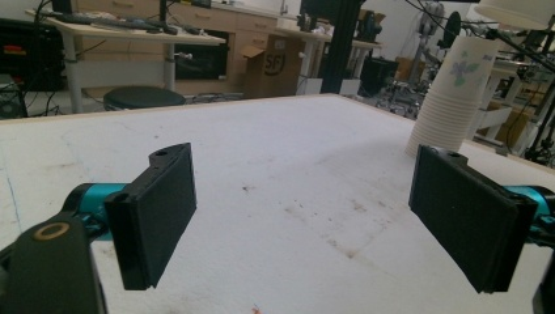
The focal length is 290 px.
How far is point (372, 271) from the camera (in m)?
0.215
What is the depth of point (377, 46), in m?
3.025
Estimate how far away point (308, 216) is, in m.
0.265
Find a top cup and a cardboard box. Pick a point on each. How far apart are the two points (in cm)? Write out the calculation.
Top cup: at (460, 83), depth ≈ 38.4 cm
Cardboard box: at (274, 62), depth ≈ 264.1 cm
Offset across the image ≈ 83.0 cm
Depth offset = 264.1 − 38.4 = 225.7 cm
Total distance = √(offset across the image² + depth offset²) = √(83.0² + 225.7²) = 240.5 cm
